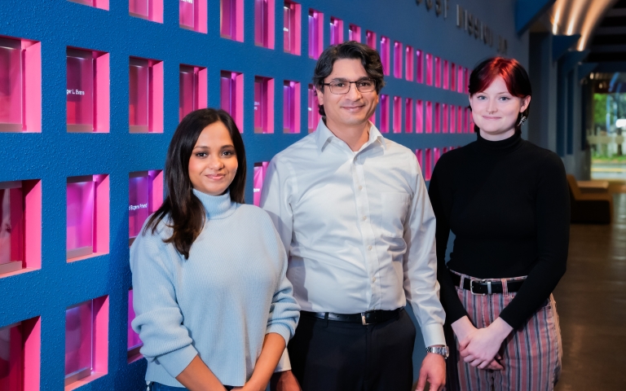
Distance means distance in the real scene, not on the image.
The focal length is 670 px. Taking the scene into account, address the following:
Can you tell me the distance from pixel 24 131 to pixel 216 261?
508 mm

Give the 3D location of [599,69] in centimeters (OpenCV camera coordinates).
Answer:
(865, -380, 2011)

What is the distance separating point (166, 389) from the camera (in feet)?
5.07

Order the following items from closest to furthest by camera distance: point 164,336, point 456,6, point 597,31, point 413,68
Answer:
1. point 164,336
2. point 413,68
3. point 456,6
4. point 597,31

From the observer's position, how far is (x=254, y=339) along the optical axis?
5.18 feet

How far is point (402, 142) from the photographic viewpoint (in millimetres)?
4121

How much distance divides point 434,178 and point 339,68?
1.62 feet

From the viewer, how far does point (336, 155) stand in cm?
191

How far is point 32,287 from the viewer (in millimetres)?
1486

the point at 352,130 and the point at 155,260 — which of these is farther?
the point at 352,130

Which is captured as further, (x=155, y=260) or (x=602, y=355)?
(x=602, y=355)

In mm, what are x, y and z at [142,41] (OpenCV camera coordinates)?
(-462, -418, 1804)

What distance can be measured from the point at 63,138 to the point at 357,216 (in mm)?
795

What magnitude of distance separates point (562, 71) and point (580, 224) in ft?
18.6

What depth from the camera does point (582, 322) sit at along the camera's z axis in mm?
5215

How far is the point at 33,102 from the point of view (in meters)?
1.48

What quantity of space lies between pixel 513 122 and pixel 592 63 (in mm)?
19242

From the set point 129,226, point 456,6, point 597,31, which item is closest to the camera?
point 129,226

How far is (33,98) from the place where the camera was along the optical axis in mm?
1476

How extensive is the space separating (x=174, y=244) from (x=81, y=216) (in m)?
0.35

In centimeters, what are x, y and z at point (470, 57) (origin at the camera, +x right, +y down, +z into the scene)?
(139, -122, 587)

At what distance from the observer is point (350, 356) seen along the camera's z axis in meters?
1.82

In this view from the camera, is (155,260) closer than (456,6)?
Yes
